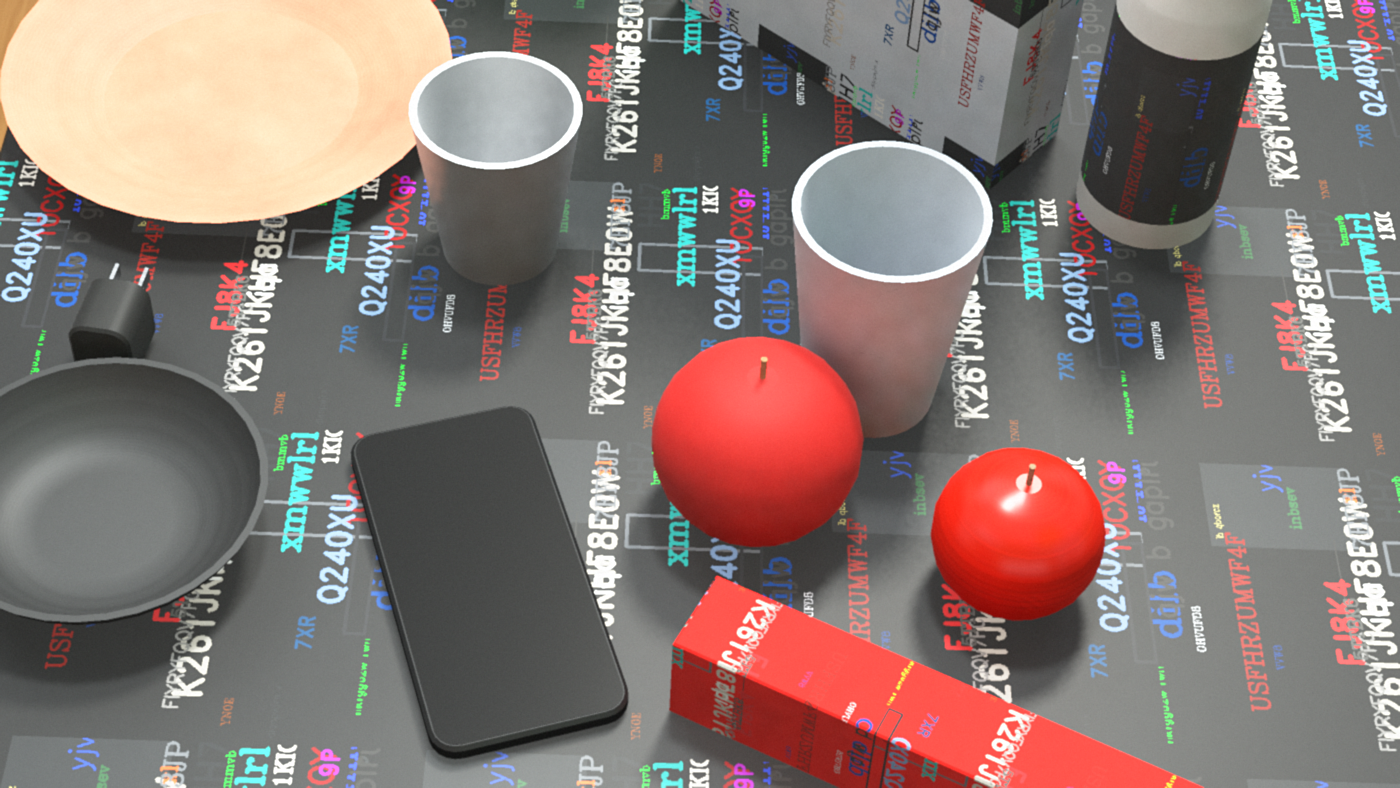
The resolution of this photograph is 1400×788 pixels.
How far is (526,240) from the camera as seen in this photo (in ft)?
3.452

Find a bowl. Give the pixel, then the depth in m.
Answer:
[120, 488], 0.987 m

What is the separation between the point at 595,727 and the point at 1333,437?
34.0cm

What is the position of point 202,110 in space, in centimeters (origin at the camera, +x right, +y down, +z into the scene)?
(-22.8, -13.0, 113.4)

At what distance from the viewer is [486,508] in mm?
983

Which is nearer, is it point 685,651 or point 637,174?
point 685,651

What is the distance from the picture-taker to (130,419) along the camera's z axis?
1002mm

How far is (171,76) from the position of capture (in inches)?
45.21

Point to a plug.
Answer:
(113, 319)

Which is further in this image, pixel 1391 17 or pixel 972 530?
pixel 1391 17

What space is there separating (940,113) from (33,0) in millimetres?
1420

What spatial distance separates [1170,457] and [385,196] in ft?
1.194

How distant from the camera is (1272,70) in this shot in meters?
1.187

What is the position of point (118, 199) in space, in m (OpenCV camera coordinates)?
(-0.252, -0.084, 1.073)

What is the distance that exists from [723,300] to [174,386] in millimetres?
237

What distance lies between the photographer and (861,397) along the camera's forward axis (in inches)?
39.47

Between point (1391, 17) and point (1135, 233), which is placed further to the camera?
point (1391, 17)

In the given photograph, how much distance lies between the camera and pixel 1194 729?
0.936 meters

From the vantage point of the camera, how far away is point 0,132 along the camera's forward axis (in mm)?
2193
